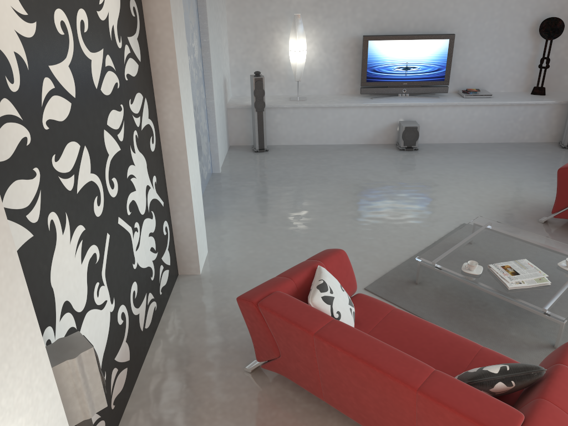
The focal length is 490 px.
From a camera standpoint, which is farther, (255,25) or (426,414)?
(255,25)

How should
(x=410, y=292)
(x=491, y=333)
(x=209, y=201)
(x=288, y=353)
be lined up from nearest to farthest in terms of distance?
(x=288, y=353), (x=491, y=333), (x=410, y=292), (x=209, y=201)

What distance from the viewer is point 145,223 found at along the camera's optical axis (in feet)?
11.5

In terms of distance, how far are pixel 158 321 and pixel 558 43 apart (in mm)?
7258

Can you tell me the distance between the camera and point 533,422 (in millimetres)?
2059

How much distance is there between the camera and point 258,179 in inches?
255

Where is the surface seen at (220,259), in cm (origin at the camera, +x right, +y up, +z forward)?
(-60, -44, 467)

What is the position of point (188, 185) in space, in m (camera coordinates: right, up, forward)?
(-0.79, 0.23, 4.07)

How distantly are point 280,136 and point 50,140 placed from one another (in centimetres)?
567

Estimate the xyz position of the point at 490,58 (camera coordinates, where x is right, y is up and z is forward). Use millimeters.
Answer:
(3220, 2407, 7666)

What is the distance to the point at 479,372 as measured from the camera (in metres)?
2.34

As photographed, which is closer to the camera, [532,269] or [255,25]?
[532,269]

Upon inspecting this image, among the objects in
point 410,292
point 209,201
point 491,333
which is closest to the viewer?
point 491,333

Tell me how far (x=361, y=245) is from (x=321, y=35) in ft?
13.4

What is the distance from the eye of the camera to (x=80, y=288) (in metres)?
2.47

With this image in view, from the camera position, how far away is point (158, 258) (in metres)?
3.83

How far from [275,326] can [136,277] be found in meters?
1.09

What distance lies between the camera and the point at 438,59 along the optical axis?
24.5 ft

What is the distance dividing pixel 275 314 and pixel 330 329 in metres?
0.32

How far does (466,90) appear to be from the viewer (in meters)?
7.66

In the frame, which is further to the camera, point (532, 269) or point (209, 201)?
point (209, 201)

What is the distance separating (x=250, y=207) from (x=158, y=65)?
7.77 ft

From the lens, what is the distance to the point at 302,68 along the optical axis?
749 cm
